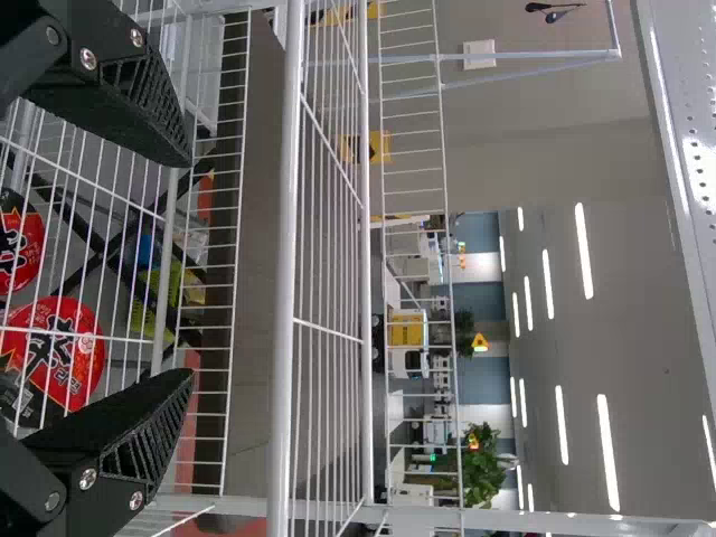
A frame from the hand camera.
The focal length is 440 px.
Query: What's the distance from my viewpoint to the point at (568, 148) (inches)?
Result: 65.5 inches or so.
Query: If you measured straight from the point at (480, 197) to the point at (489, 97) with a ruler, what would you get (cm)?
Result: It comes to 55.6 centimetres.
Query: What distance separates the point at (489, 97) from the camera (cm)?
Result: I'd say 163.2 centimetres.
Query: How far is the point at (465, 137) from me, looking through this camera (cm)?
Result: Its depth is about 162.3 centimetres.
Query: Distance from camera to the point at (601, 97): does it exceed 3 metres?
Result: no
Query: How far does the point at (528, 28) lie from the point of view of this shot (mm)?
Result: Estimated at 1657 millimetres.
